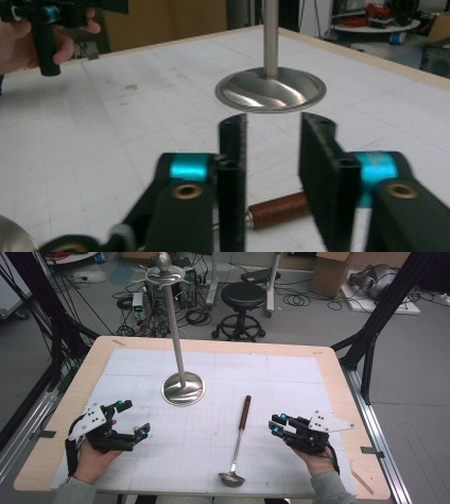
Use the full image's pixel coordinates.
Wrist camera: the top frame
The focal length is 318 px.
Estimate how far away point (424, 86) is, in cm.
41.3
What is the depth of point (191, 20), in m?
1.91
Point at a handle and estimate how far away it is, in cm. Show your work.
Position in the image: (280, 210)
Endpoints: (275, 200), (281, 222)
Size in pixels = sqrt((281 - 275)^2 + (222 - 200)^2) = 23 px
Real size: about 1.5 cm
Distance = focal length * real size / size in pixels = 318 * 1.5 / 23 = 20.7 cm
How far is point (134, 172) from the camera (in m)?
0.28
